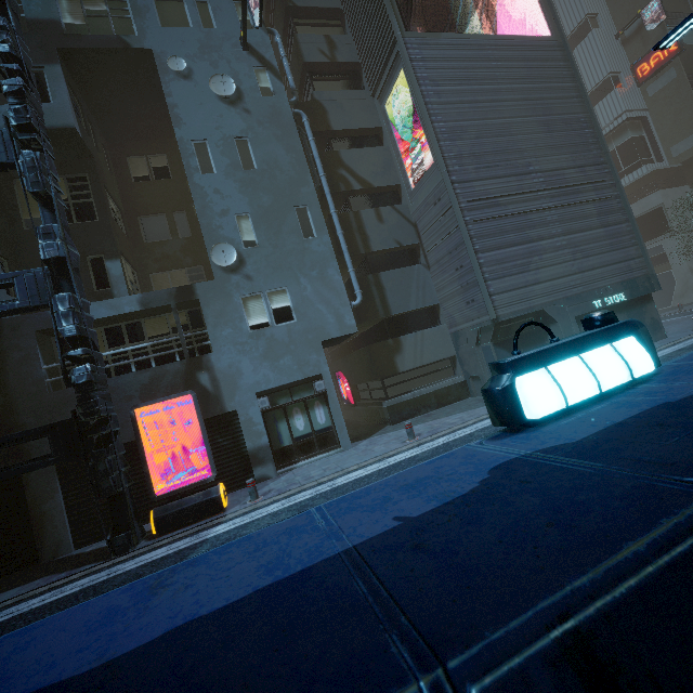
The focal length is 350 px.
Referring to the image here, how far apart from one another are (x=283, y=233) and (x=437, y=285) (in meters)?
7.29

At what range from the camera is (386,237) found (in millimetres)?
15820

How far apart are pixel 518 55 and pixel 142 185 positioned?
18.2 metres

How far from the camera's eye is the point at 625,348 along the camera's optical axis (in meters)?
2.30

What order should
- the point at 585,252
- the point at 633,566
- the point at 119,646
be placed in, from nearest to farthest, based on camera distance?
the point at 633,566 < the point at 119,646 < the point at 585,252

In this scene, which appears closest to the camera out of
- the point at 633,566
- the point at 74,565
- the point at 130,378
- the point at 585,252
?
the point at 633,566

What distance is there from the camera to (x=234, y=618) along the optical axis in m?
1.05

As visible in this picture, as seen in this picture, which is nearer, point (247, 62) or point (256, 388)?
point (256, 388)

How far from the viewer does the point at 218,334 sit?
1173 cm

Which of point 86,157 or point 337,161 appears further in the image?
point 337,161

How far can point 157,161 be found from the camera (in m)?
16.6

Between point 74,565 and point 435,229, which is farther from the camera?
point 435,229

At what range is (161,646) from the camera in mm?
1020

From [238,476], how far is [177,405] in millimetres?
3042

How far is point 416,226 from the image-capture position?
16.2 meters

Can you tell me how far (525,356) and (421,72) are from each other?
16.5m

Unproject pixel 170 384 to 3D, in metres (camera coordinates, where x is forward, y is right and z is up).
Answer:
(11.09, -5.63, -1.23)

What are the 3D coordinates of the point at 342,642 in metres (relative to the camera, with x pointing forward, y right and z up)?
(0.83, -0.01, -0.71)

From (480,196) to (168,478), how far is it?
15139 millimetres

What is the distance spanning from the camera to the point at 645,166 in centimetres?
3052

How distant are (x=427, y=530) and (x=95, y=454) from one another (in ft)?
32.2

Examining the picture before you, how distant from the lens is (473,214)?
13.6 m

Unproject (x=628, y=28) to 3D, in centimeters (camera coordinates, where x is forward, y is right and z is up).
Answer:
(3158, 2571, 2896)
